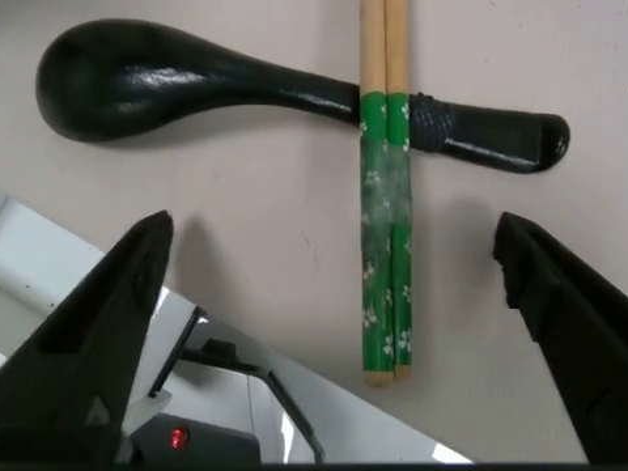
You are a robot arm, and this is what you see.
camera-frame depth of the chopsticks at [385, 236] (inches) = 4.5
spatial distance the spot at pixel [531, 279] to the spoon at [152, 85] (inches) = 4.5
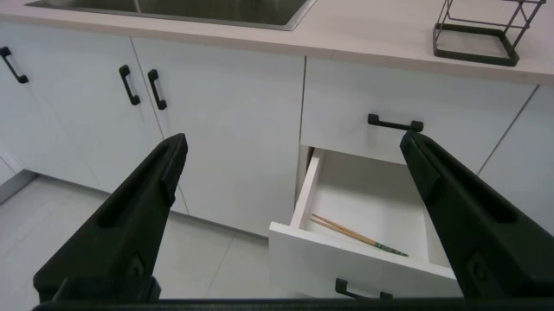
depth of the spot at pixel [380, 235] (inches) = 26.8
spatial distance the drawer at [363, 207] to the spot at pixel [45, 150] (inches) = 43.9
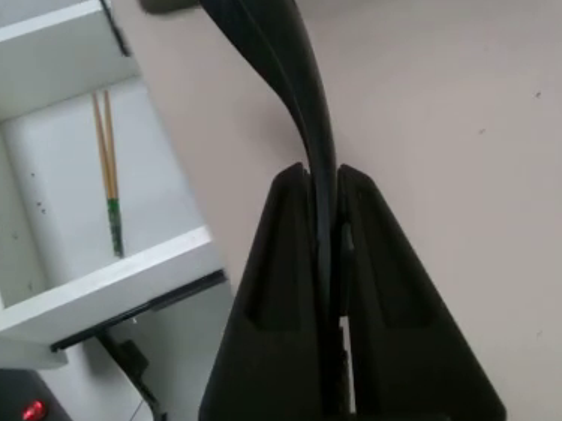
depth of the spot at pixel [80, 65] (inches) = 24.4
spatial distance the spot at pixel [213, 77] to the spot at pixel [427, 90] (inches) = 3.6
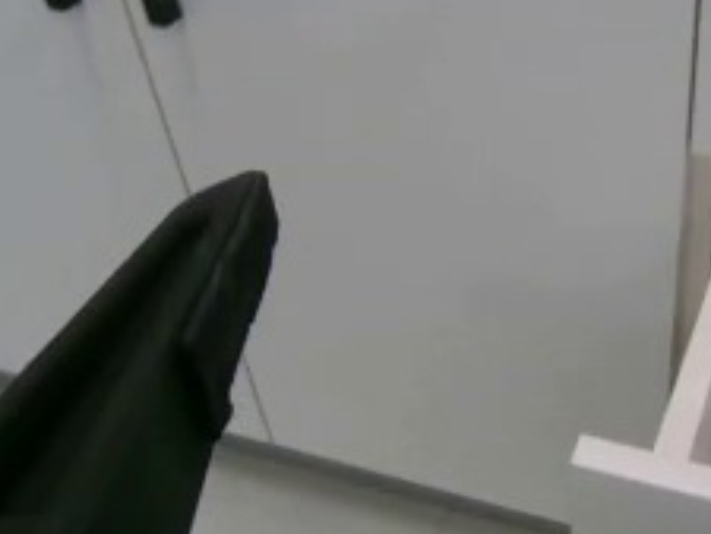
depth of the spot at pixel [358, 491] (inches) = 42.4
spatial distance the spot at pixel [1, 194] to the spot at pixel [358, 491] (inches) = 17.0
